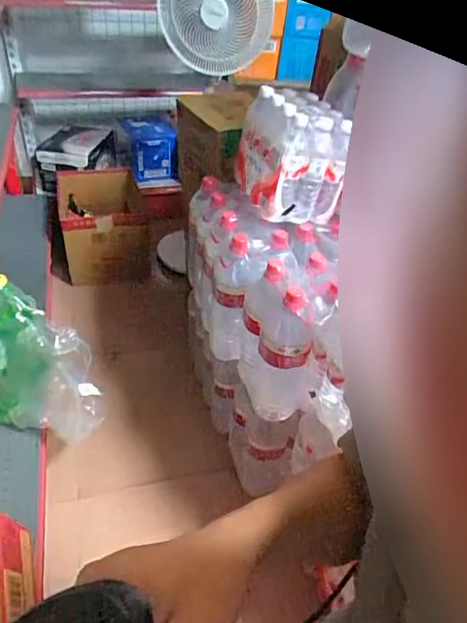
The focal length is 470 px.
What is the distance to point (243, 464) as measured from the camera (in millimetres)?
1249

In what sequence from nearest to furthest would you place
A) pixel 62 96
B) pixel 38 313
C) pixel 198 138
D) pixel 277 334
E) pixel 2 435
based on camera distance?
pixel 277 334 < pixel 38 313 < pixel 2 435 < pixel 198 138 < pixel 62 96

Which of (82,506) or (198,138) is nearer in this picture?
(82,506)

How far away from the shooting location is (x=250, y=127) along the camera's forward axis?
3.618 ft

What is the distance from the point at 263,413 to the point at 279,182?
496 millimetres

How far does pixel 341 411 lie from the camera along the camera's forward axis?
33.19 inches

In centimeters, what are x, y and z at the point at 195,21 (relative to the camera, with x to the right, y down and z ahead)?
(-11.8, -90.2, 147.2)

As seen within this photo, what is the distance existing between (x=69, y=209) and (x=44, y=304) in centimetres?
46.0

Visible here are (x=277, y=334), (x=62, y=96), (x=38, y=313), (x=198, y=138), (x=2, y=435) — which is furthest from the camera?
(x=62, y=96)

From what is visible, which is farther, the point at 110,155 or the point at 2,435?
the point at 110,155

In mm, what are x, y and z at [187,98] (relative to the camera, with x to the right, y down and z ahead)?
(-181, -841, 1873)

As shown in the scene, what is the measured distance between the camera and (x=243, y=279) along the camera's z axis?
1.065 m

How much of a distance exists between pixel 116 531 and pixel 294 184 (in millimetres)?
956

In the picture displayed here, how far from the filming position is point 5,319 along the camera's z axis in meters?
1.034

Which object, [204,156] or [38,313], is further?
[204,156]

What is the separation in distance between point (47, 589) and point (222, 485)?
484 millimetres

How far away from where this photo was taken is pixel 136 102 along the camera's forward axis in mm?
2269

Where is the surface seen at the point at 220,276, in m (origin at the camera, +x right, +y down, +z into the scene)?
(-0.029, -0.079, 1.080)

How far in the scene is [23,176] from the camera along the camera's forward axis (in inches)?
99.60

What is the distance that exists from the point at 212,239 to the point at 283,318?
30.5 centimetres

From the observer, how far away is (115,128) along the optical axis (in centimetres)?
229.7

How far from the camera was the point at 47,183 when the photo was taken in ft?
7.031

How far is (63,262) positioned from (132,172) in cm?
70.8
